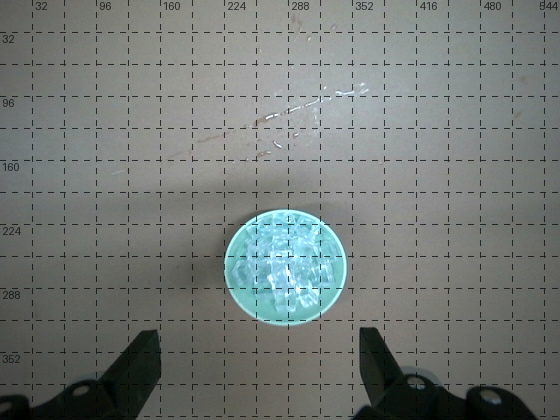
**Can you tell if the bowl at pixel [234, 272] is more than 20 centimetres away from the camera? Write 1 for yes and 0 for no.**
1

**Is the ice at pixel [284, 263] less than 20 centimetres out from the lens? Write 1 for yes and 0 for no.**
0

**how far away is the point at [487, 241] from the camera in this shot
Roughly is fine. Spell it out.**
forty-two centimetres

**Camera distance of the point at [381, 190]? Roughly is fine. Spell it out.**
forty-one centimetres

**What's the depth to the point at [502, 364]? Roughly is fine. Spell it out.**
forty-five centimetres

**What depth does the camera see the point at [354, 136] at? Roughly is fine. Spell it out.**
forty centimetres

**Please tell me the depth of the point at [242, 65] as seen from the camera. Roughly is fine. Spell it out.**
thirty-eight centimetres

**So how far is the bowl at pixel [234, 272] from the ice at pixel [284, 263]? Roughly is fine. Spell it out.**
six centimetres

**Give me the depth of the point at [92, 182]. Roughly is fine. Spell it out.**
forty-one centimetres

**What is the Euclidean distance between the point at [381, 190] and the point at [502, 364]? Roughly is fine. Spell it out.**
thirty centimetres

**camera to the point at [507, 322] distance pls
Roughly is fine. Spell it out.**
forty-four centimetres

